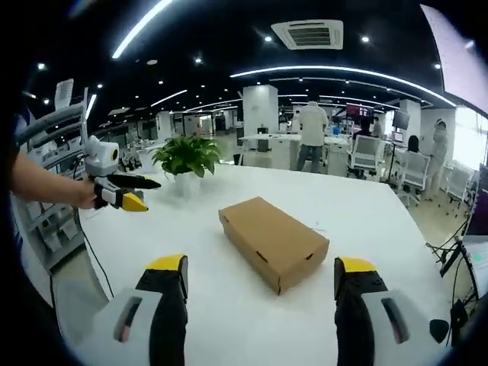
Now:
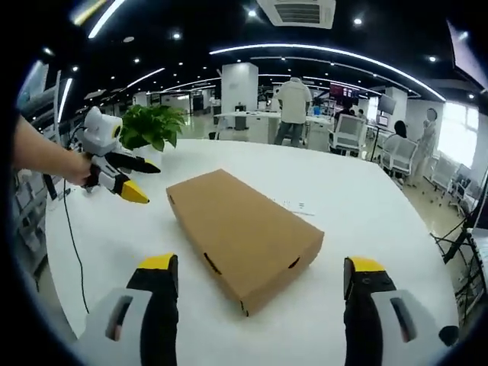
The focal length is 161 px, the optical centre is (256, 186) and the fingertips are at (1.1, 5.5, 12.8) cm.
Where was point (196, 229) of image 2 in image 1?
[248, 237]
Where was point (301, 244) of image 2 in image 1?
[312, 245]
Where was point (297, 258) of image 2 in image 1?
[311, 254]
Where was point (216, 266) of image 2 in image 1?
[264, 257]
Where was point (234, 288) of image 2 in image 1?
[274, 268]
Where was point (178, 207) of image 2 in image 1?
[232, 224]
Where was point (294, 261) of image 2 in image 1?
[309, 255]
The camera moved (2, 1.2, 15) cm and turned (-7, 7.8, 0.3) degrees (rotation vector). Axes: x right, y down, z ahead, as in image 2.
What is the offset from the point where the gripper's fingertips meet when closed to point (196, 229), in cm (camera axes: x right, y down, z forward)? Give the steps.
Same point in image 1: (248, 237)
Lens distortion: too large to triangulate
Depth ≈ 22.3 cm
Right of the camera ≈ -8.9 cm
Down from the camera ≈ 6.4 cm
From the fingertips = (right, down, depth) - fingertips = (-8.9, 6.4, 22.3) - (1.1, 5.5, 12.8) = (-10.0, 0.9, 9.5) cm
Would closing now pinch that exact spot? no
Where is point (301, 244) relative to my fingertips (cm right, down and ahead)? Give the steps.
Same point in image 1: (312, 245)
Lens distortion: too large to triangulate
Depth ≈ 20.2 cm
Right of the camera ≈ 6.1 cm
Down from the camera ≈ 7.9 cm
From the fingertips = (right, down, depth) - fingertips = (6.1, 7.9, 20.2) - (1.1, 5.5, 12.8) = (5.0, 2.4, 7.4) cm
Would closing now pinch that exact spot? no
